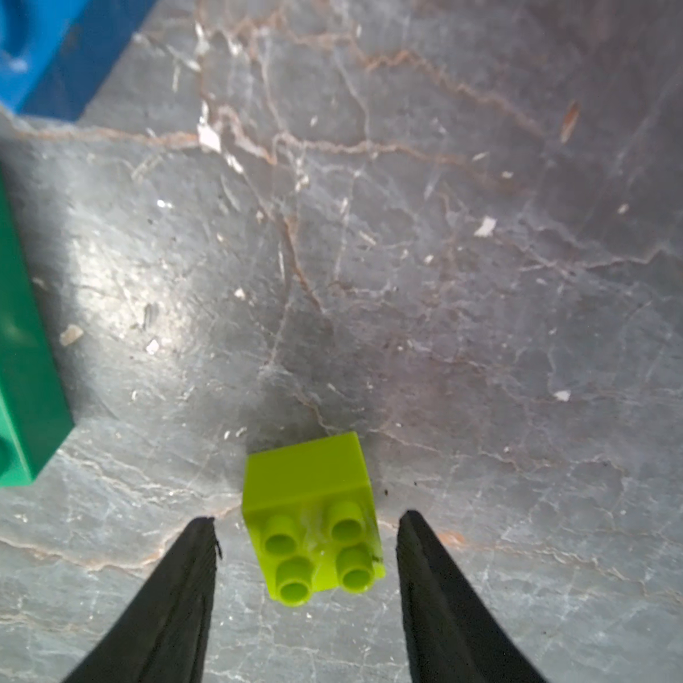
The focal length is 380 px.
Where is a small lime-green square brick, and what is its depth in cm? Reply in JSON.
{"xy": [309, 508], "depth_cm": 8.9}
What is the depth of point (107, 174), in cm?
8.0
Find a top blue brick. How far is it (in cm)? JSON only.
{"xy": [40, 50], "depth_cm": 5.7}
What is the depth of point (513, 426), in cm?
11.0
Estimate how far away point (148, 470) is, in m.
0.108
